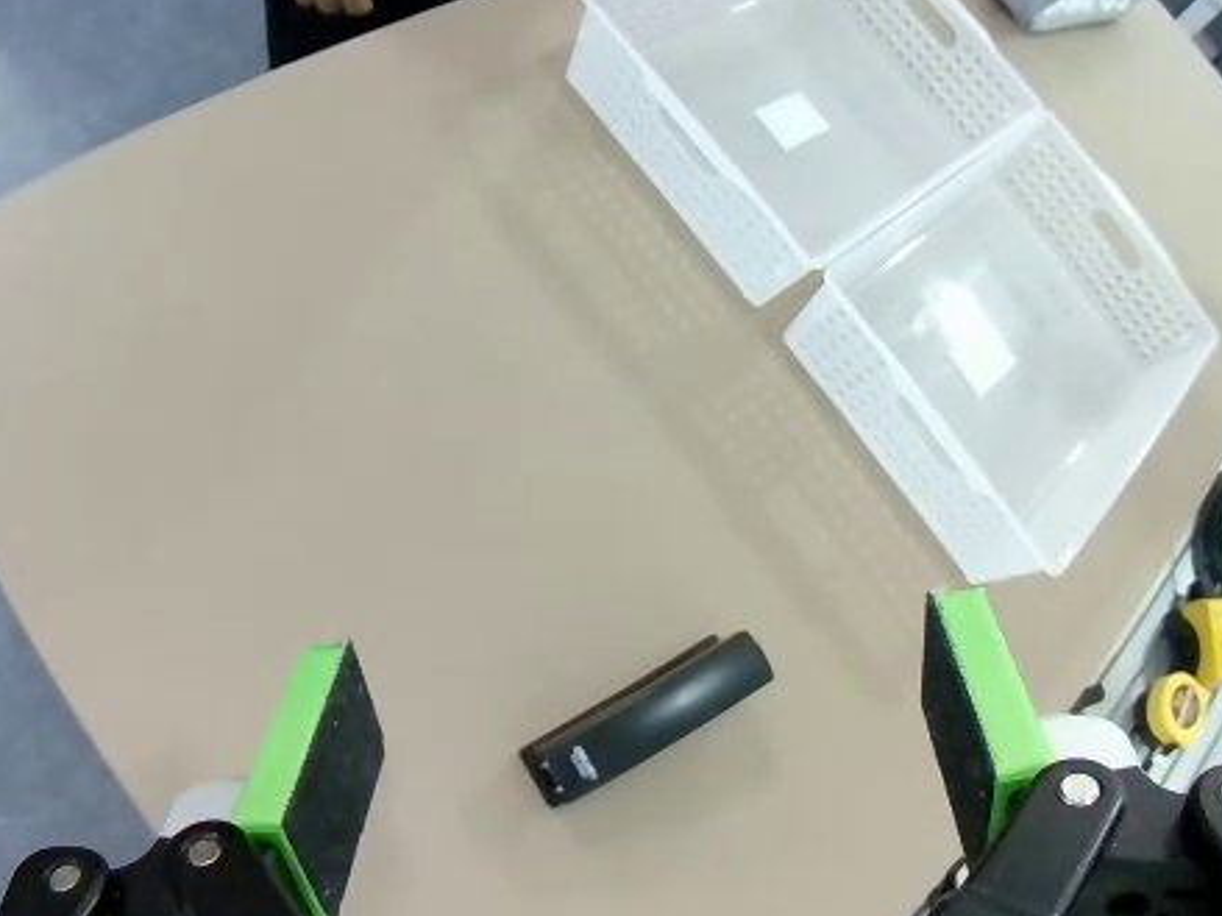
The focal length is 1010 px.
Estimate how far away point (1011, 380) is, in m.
0.65
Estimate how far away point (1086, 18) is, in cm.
86.8
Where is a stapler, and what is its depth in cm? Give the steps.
Position in the image: (647, 719)
Endpoints: (534, 784), (761, 647)
Span in the image = √((761 - 534)² + (784 - 647)²) = 265 px
Real span ≈ 12.2 cm
Distance = focal length × real span / span in the image = 1010 × 12.2 / 265 = 46.5 cm
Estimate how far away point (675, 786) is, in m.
0.47
